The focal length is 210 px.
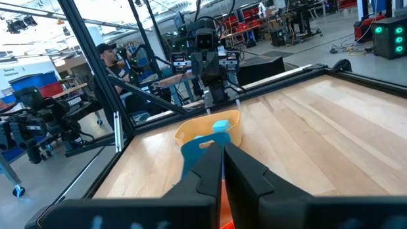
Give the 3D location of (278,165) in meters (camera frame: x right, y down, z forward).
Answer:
(0.132, 0.090, 0.367)

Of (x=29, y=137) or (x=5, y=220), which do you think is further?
(x=5, y=220)

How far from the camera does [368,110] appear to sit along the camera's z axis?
433mm

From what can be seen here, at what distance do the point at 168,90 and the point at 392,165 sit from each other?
1.941m

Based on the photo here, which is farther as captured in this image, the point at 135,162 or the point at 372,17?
the point at 372,17

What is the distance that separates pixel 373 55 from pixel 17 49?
19.900ft

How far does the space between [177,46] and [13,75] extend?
462.3 cm

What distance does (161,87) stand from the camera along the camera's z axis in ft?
6.567

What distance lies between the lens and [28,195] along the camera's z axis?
2604mm

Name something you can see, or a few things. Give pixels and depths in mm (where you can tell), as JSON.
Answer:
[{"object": "mint cube", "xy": [221, 125], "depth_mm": 454}, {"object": "yellow tray", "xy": [195, 132]}]

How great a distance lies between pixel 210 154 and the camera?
0.087m

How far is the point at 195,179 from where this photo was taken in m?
0.066

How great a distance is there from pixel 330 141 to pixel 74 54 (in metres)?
5.153

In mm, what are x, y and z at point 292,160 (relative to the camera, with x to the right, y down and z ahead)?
(157, 80, 370)

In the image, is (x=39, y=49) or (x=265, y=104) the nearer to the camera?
(x=265, y=104)

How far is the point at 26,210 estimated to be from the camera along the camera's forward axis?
7.424 feet

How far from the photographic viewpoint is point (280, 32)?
17.796 feet

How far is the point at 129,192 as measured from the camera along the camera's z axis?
0.445 meters
